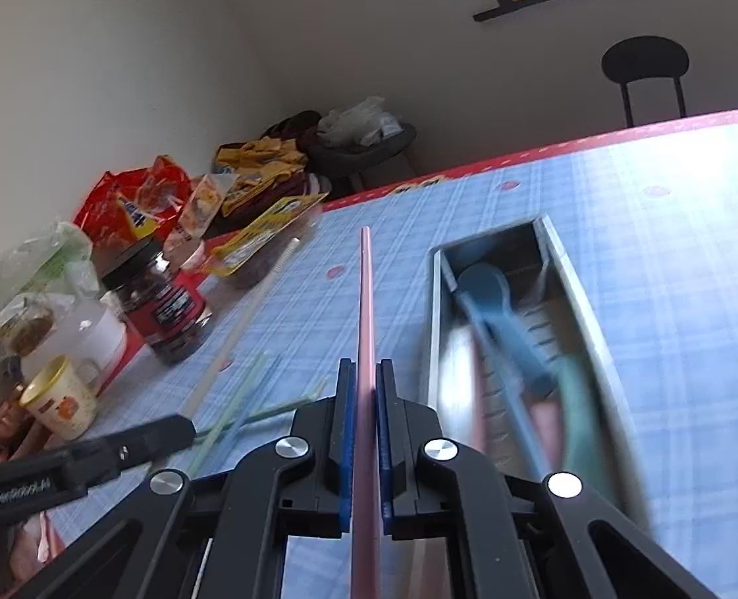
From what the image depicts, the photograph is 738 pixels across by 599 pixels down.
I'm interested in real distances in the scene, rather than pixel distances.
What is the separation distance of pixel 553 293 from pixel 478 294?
5.6cm

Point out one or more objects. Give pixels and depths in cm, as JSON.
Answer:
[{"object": "tray", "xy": [573, 282], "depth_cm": 21.6}, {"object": "yellow mug", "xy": [62, 400], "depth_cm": 38.3}, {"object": "beige chopstick", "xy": [233, 336], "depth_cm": 44.4}]

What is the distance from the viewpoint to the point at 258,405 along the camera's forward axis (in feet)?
1.068

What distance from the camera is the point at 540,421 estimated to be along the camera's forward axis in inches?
7.03

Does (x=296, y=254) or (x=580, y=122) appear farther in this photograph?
(x=580, y=122)

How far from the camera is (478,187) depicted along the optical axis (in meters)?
0.473

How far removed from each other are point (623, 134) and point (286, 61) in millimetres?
1195

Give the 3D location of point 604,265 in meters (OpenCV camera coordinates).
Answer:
(0.178, -0.023, 0.269)

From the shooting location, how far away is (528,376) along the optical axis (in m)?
0.198

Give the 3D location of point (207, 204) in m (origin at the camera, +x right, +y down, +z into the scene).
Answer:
(-0.396, -0.229, 0.920)

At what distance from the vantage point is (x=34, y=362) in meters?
0.437

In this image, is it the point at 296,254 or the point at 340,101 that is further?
the point at 340,101

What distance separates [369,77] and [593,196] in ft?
3.451

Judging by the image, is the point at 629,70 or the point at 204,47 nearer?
the point at 629,70

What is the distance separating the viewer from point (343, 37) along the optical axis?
1105 mm

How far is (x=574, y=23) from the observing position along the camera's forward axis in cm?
82.3

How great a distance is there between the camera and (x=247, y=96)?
1200mm

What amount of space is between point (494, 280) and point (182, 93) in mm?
1115
